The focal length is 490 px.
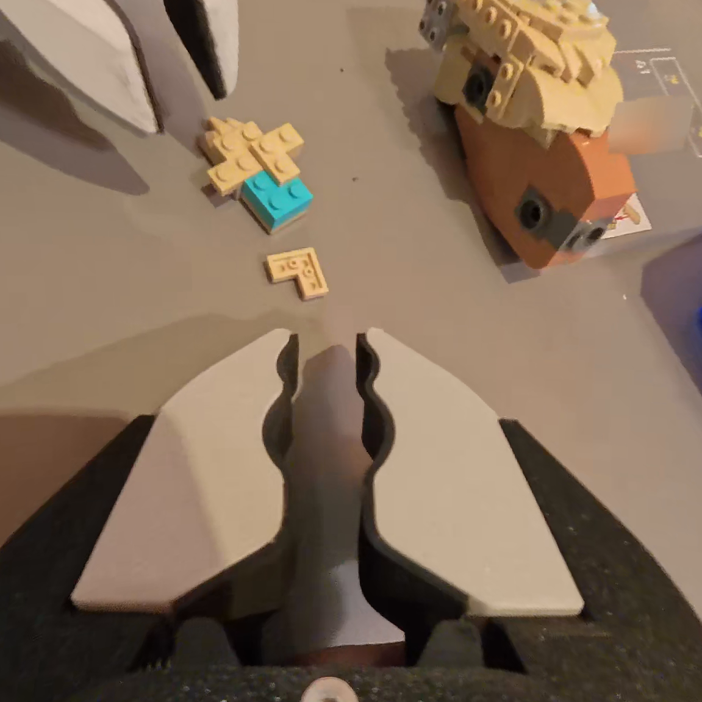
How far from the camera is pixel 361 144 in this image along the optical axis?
188 mm

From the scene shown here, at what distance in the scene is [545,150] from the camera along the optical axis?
16.4 cm

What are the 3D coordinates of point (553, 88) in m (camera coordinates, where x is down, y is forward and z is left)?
(-0.076, 0.151, -0.058)

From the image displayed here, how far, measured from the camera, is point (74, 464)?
12.7 centimetres

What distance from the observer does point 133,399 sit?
0.136 metres

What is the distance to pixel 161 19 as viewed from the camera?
0.581ft

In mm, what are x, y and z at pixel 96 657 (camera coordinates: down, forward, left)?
(36, 54, 30)

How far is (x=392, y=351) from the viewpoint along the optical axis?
116mm

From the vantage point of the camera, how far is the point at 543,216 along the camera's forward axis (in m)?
0.167

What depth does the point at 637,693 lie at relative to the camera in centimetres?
5.5

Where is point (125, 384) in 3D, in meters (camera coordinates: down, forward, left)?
(0.010, 0.137, 0.065)

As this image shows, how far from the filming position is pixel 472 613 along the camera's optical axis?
6.3 cm
